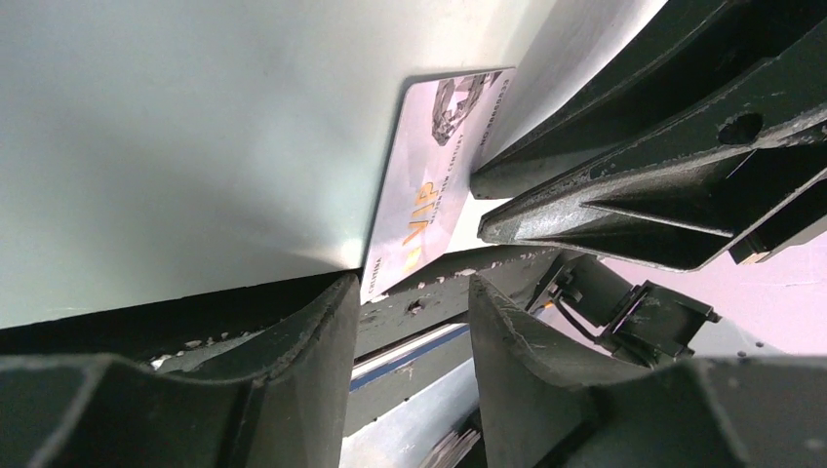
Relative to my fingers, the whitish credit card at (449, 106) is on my right.
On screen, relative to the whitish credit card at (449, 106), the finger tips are lower.
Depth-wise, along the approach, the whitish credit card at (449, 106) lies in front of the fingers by 1.1in.
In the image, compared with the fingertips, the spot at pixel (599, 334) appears lower.
